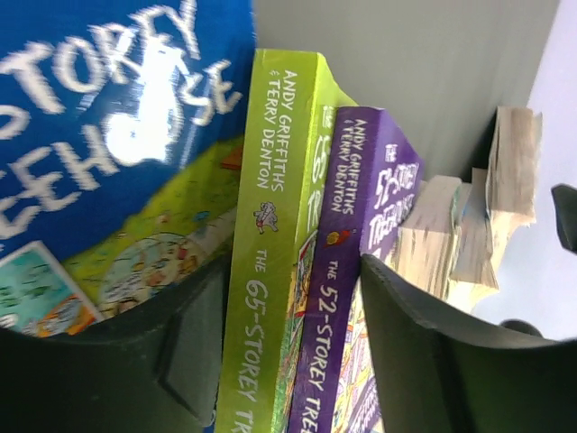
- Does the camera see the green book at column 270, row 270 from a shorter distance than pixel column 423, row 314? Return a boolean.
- false
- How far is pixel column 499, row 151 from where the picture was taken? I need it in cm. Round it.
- It's roughly 43 cm from the lens.
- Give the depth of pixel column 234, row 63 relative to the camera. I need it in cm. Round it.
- 12 cm from the camera.
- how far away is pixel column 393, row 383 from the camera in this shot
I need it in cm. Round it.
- 10 cm or so.
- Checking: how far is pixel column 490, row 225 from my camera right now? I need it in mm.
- I'd say 378 mm.
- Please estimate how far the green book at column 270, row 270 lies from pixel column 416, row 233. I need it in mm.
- 141 mm
